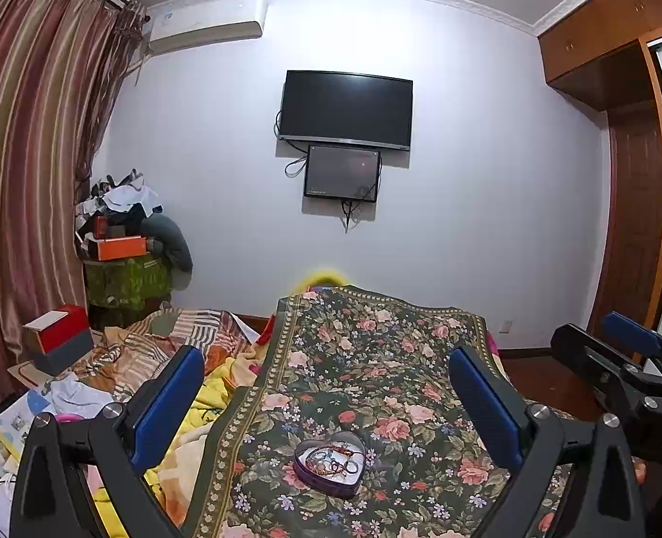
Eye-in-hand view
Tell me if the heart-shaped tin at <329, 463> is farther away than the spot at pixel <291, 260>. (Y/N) N
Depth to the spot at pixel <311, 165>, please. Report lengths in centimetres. 151.1 cm
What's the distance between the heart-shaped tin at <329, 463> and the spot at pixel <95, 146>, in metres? 2.227 m
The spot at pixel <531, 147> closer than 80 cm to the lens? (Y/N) N
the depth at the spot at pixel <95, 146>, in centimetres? 140.5 cm
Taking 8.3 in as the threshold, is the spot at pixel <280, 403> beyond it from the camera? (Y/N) Y
